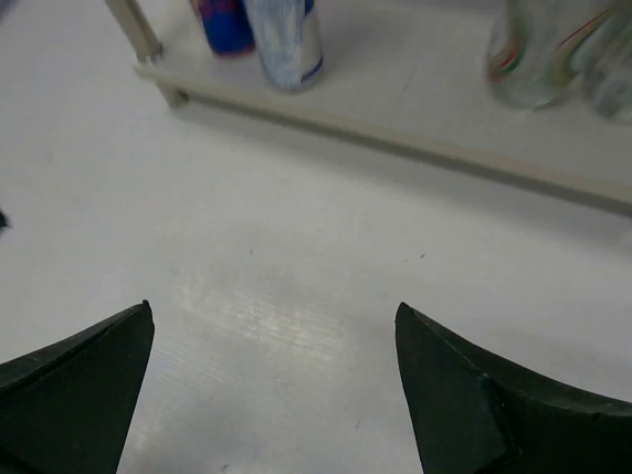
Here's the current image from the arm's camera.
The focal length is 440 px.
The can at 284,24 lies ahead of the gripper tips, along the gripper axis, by 0.239 metres.
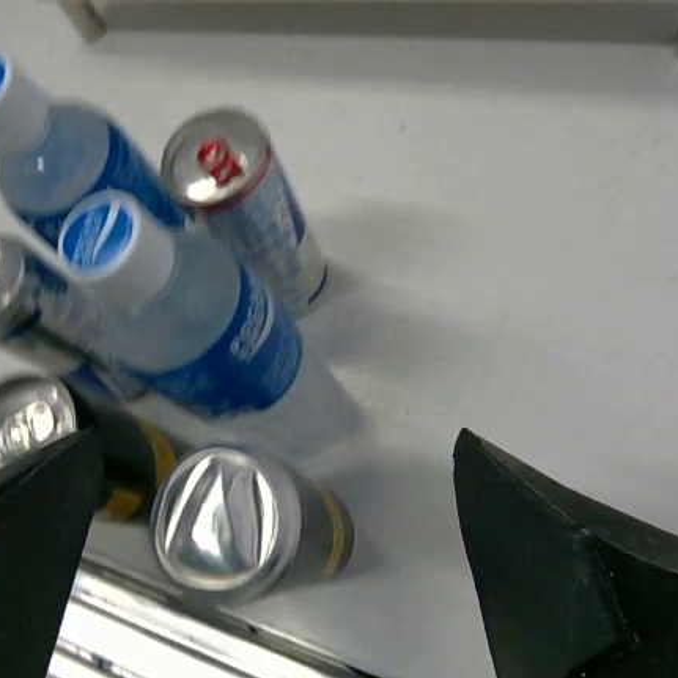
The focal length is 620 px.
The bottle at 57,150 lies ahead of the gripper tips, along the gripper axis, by 0.148 metres.
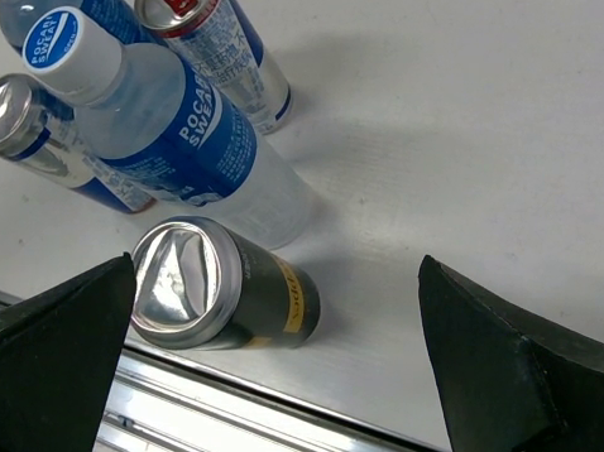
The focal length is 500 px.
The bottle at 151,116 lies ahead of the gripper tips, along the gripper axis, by 0.080 metres.
